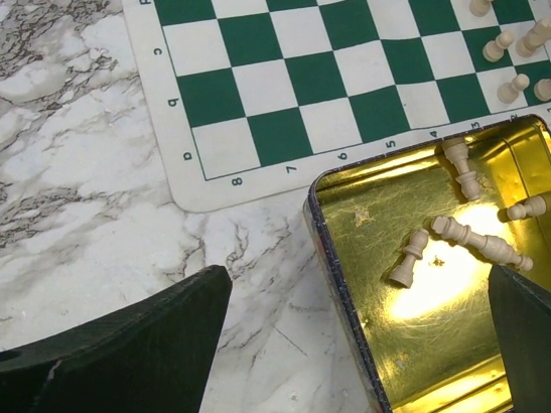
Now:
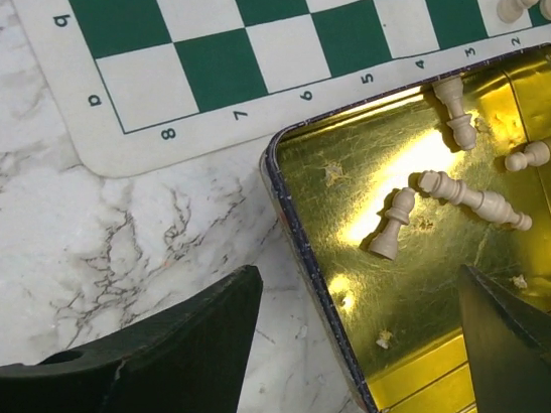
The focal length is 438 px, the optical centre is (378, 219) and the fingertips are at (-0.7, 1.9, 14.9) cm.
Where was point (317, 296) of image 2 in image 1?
[345, 314]
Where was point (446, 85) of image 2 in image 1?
[454, 148]
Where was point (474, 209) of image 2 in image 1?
[480, 249]
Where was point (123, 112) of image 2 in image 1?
[206, 165]
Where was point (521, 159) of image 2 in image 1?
[520, 209]
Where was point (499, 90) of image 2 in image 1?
[501, 154]
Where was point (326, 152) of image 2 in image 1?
[356, 199]
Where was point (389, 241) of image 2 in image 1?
[406, 271]
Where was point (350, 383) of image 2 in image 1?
[370, 397]
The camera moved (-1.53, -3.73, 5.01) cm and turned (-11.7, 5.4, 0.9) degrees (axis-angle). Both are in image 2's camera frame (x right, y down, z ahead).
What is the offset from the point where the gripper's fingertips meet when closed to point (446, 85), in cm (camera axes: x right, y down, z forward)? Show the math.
In image 1: (454, 148)
Lens distortion: small
Without the rotation = (454, 148) rotated by (11.7, -5.4, -0.9) degrees = (413, 52)
Shift in x = 413 - 446 = -33 px
Pixels from centre = 413 - 378 = 35 px
Depth = (focal length * move right - pixels from centre * move ahead) / shift = (438 * (-1.53) - 35 * 5.01) / (-33) = (-670.14 - 175.35) / (-33) = -845.49 / (-33) = 25.6 cm
Right of the camera = (x - centre x) * depth / focal length = (446 - 378) * 25.6 / 438 = 4.0 cm
Down from the camera = (y - centre y) * depth / focal length = (85 - 219) * 25.6 / 438 = -7.8 cm
Offset = (right, down, depth) - fingertips = (4.0, -7.8, 25.6) - (-0.7, 1.9, 14.9) = (4.7, -9.7, 10.7) cm
Would the fingertips close on that exact spot? no
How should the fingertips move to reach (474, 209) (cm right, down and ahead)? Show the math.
In image 1: (480, 249)
Lens distortion: small
Without the rotation = (480, 249) rotated by (11.7, -5.4, -0.9) degrees = (437, 158)
Shift in y = 158 - 209 = -51 px
Pixels from centre = 158 - 219 = -61 px
Depth = (focal length * move down - pixels from centre * move ahead) / shift = (438 * (-3.73) - (-61) * 5.01) / (-51) = (-1633.74 - (-305.61)) / (-51) = -1328.13 / (-51) = 26.0 cm
Right of the camera = (x - centre x) * depth / focal length = (474 - 378) * 26.0 / 438 = 5.7 cm
Down from the camera = (y - centre y) * depth / focal length = (209 - 219) * 26.0 / 438 = -0.6 cm
Offset = (right, down, depth) - fingertips = (5.7, -0.6, 26.0) - (-0.7, 1.9, 14.9) = (6.4, -2.5, 11.1) cm
Would the fingertips close on that exact spot? no
